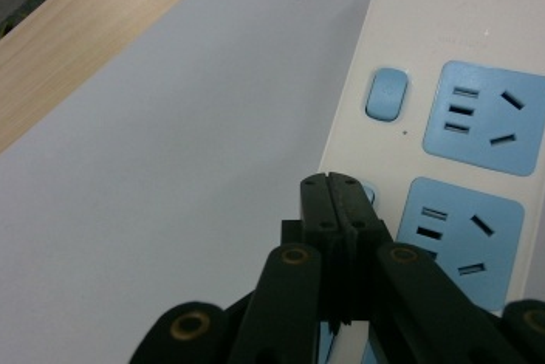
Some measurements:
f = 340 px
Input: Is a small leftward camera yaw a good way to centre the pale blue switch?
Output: no
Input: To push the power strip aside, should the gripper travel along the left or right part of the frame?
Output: right
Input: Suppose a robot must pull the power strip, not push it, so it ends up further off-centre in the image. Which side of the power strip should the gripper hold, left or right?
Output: right
